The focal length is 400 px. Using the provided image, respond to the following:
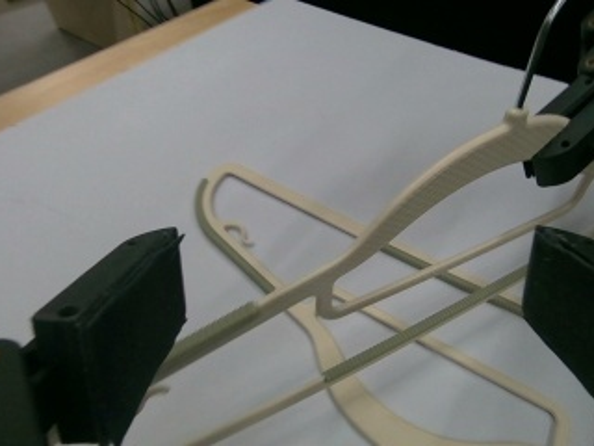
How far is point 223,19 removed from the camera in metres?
0.569

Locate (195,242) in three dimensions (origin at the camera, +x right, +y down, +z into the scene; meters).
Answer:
(-0.072, 0.014, 0.289)

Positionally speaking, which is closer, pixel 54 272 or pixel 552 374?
pixel 552 374

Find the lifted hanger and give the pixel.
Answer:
(420, 199)

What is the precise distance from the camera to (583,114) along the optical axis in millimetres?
153

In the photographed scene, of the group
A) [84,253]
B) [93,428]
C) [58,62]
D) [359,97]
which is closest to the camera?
[93,428]

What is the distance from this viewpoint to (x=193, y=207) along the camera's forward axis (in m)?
0.312

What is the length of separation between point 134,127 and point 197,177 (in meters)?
0.096

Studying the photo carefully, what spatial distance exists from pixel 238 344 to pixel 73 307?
0.602ft

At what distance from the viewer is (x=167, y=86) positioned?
422 millimetres

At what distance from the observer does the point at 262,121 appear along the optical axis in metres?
0.383

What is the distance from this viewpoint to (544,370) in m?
0.227

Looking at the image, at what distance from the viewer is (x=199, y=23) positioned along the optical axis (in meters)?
0.563

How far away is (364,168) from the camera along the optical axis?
34.1 centimetres

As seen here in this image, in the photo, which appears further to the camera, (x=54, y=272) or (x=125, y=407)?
(x=54, y=272)

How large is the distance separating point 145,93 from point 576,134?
38.3cm

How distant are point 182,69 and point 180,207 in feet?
0.682

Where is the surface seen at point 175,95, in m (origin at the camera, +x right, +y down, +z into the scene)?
(-0.122, -0.128, 0.411)
